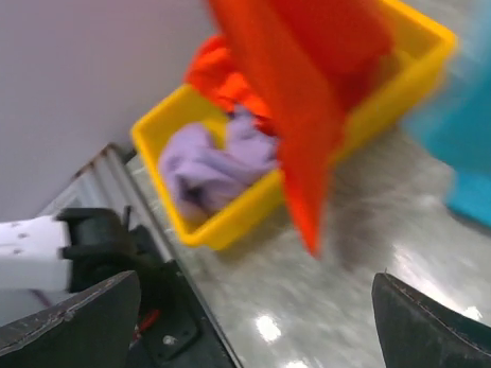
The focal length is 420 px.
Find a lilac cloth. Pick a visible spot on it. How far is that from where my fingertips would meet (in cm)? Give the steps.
Where the fingertips would meet: at (253, 283), depth ≈ 14.9 cm
Lilac cloth: at (204, 177), depth ≈ 46.6 cm
Ahead = object depth − fingertip depth = 46.6 − 14.9 = 31.7 cm
Right of the fingertips ≈ -6.6 cm
Down from the fingertips ≈ -7.8 cm
Total distance = √(ahead² + right² + down²) = √(31.7² + (-6.6)² + (-7.8)²) = 33.3 cm
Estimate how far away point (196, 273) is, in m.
0.526
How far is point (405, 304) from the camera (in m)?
0.113
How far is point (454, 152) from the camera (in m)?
0.167
